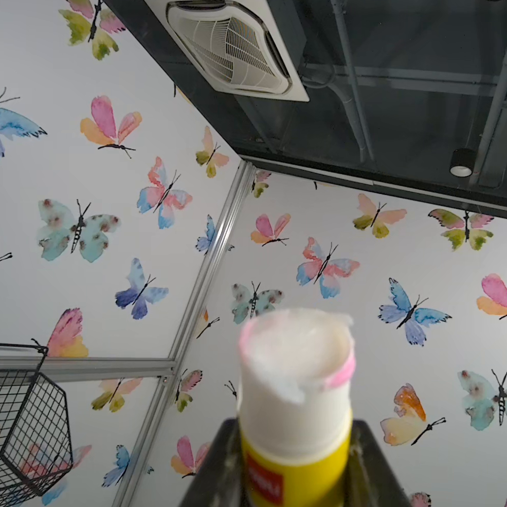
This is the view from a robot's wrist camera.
the move, not forward, that aims the claw at the glue stick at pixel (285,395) (centimetres)? Round it. Digits only. Positive means right and down. -> +0, -3
